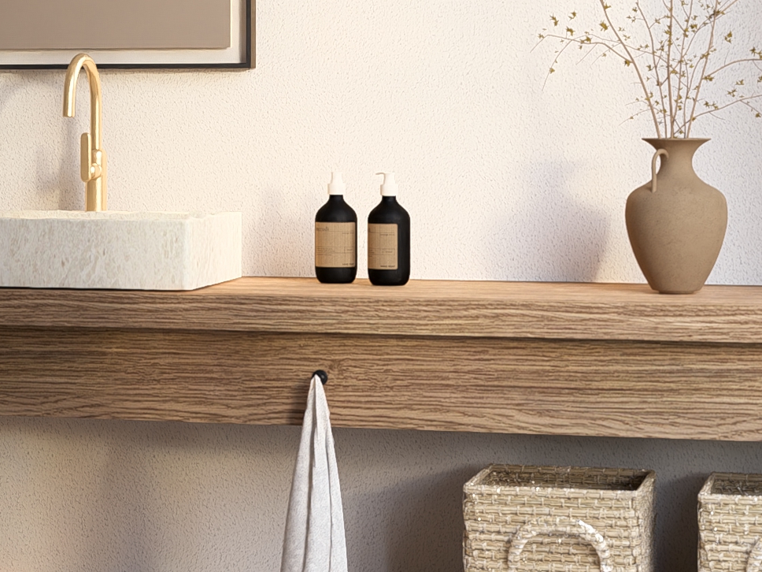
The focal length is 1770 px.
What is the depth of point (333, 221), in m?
2.957
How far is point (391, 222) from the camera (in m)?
2.932
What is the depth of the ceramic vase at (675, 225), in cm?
275.4
